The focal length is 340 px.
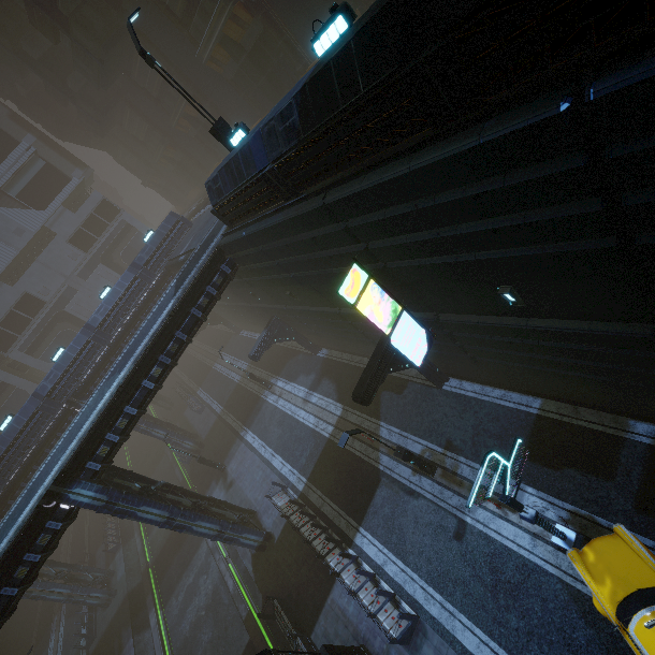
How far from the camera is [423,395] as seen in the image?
724 inches

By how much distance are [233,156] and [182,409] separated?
124 feet

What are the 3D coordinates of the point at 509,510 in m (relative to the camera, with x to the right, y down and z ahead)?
(6.81, 6.83, 12.89)

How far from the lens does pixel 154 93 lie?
34.2 m

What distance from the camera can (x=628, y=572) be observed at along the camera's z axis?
8863 mm

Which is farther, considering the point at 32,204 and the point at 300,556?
the point at 32,204

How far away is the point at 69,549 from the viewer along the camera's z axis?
43.9 metres

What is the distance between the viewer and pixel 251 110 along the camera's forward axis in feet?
97.6

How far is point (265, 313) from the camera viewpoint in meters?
26.7

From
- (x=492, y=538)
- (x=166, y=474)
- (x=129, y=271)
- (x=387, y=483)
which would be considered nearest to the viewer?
(x=492, y=538)

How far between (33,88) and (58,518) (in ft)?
175

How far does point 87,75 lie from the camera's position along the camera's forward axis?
102 ft

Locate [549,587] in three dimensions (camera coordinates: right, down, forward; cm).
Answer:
(710, 832, 1105)

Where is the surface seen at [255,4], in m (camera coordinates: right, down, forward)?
(-4.43, -19.78, 20.91)

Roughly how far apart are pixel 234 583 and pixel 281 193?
22.9m

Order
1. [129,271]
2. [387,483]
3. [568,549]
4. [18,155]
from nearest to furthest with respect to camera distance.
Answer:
[568,549] → [387,483] → [129,271] → [18,155]

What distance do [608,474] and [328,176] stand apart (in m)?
13.1

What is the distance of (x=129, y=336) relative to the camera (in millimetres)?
28652

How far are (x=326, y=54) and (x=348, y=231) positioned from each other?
163 inches

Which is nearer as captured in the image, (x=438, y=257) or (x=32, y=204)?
(x=438, y=257)

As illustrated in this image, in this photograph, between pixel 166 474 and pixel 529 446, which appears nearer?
pixel 529 446

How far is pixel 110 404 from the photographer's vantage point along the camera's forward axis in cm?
1531

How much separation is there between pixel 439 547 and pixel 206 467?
2281cm
